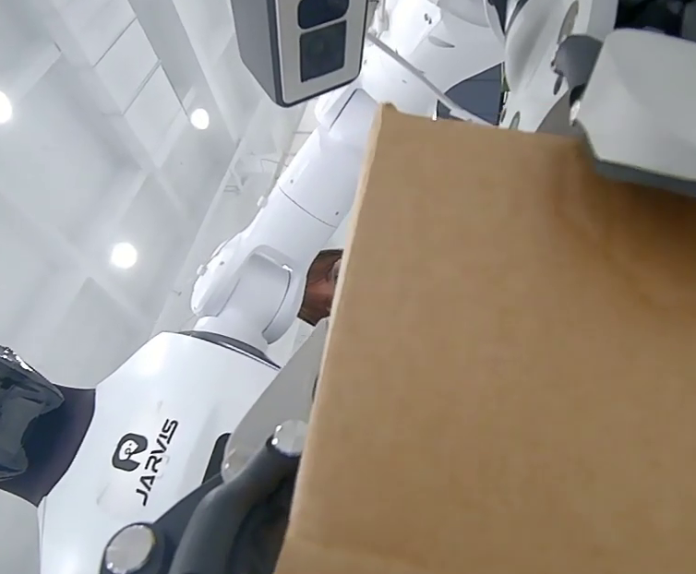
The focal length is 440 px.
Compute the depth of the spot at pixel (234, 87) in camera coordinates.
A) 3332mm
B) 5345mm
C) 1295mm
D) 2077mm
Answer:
B) 5345mm
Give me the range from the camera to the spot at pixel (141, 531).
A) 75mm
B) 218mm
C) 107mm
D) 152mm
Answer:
A) 75mm
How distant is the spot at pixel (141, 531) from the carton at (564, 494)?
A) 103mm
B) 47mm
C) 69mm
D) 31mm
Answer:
C) 69mm
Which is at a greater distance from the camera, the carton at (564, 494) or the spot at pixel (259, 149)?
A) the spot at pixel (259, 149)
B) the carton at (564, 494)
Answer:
A) the spot at pixel (259, 149)
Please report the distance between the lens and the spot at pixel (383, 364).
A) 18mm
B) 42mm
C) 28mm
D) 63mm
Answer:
D) 63mm
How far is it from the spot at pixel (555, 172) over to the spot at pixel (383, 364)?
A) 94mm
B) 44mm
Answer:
B) 44mm
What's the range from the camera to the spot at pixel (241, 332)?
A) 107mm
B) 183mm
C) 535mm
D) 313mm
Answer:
C) 535mm
